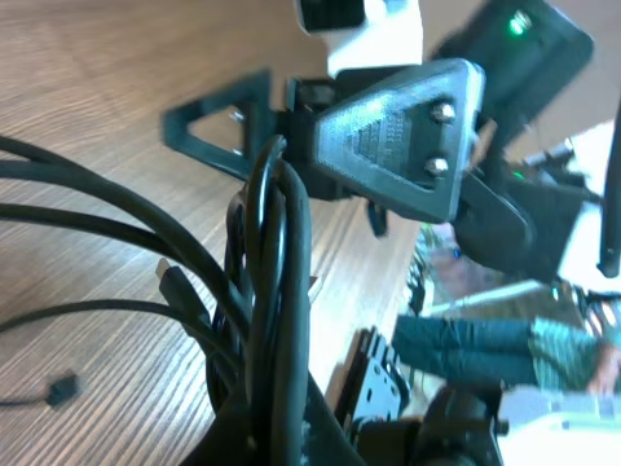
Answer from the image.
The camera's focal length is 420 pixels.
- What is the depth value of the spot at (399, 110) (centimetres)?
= 15.6
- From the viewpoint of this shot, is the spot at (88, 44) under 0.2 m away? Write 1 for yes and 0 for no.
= 0
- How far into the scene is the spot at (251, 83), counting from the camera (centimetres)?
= 22.4
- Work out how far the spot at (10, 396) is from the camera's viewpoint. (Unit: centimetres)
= 22.8
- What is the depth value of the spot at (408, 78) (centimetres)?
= 15.5
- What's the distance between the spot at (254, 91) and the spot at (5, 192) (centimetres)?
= 18.1
